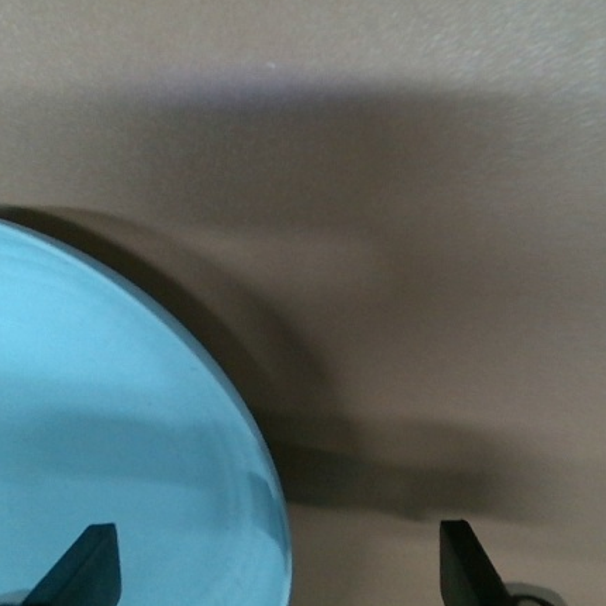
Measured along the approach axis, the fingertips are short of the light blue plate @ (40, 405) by 1.8 centimeters.
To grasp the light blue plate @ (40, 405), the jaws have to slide left.
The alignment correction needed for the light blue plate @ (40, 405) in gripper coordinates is 8.0 centimeters left and 3.4 centimeters up.
